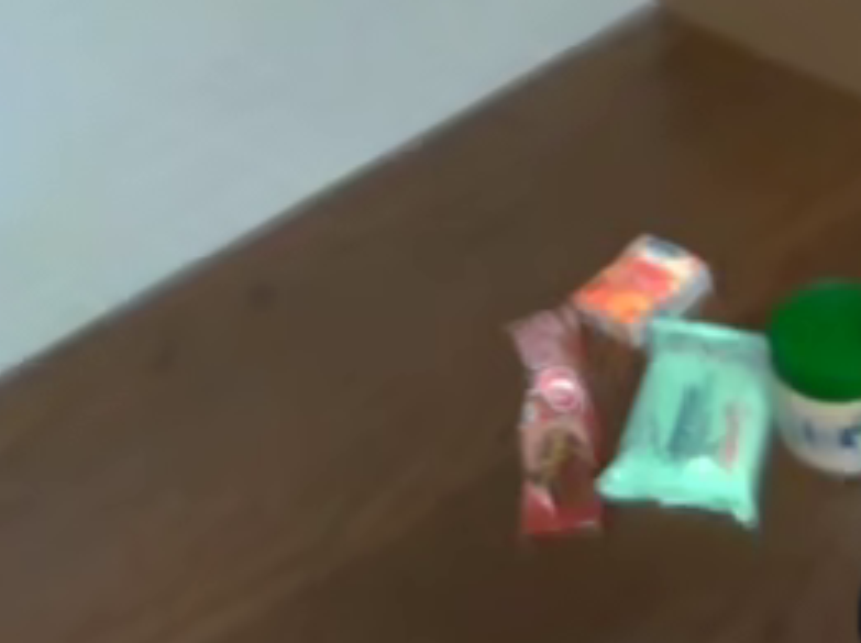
If you traced a finger across the picture starting from its right side, would it hit the mint-green packet at x=694, y=446 after the red snack bar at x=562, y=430?
A. yes B. no
B

Suppose the camera were aimed squarely at the red snack bar. Which way, right or left, should it pan to center the mint-green packet at x=694, y=446?
A. left B. right
B

